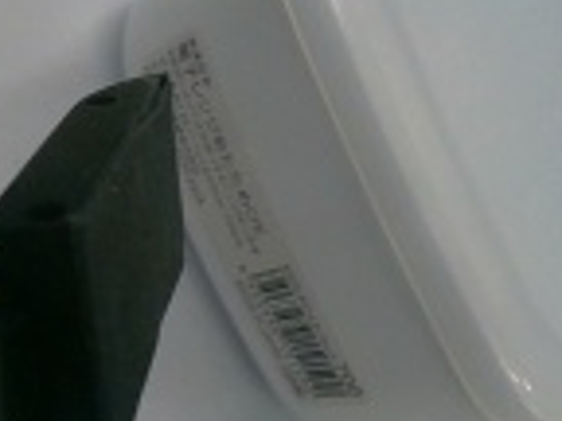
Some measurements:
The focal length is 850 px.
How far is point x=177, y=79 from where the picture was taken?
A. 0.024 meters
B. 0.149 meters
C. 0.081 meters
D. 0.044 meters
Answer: B.
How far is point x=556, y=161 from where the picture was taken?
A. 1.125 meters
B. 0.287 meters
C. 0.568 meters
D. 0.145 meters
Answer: D.
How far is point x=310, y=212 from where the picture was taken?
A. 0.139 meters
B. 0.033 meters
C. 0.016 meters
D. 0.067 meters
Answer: A.
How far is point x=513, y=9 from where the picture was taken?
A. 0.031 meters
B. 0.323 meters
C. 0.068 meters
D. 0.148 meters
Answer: D.
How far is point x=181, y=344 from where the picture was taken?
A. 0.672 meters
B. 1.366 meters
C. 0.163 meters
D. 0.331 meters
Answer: C.
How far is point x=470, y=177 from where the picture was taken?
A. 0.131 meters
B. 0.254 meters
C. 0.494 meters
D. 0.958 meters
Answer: A.
